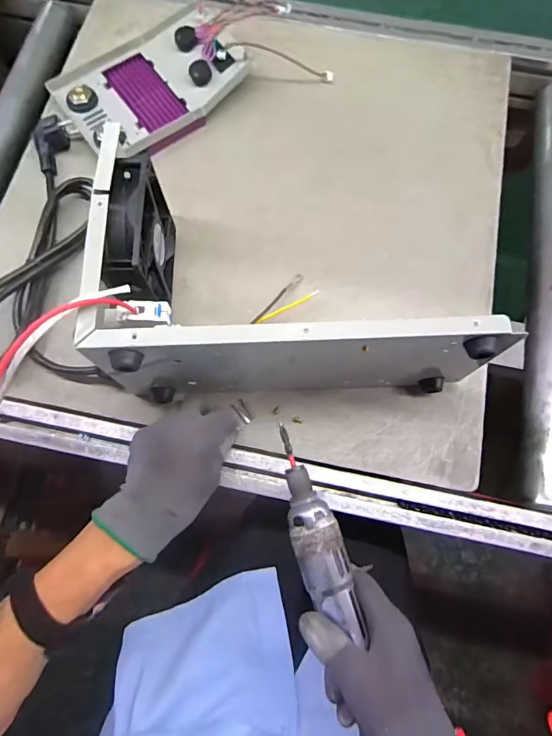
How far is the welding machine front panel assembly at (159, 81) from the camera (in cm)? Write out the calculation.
Edges: (85, 140), (242, 57)
True size: about 23.0 cm
Size in pixels = sqrt((242 - 85)^2 + (140 - 57)^2) = 178 px
Focal length: about 440 px
Distance from the camera = focal length * true size / size in pixels = 440 * 23.0 / 178 = 56.9 cm
